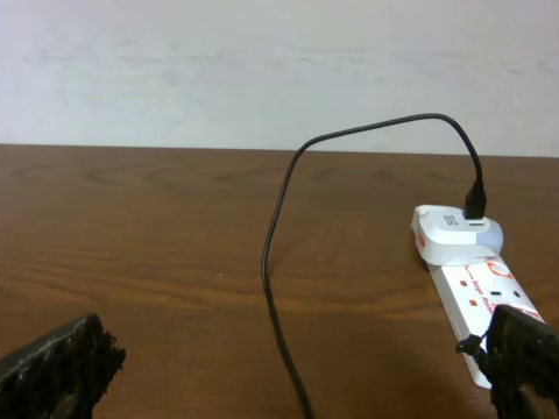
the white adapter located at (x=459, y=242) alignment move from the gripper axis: 144 mm to the right; 89 mm down
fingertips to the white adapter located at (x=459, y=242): 268 mm
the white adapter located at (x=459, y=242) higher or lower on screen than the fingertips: higher
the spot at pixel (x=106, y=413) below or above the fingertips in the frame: below
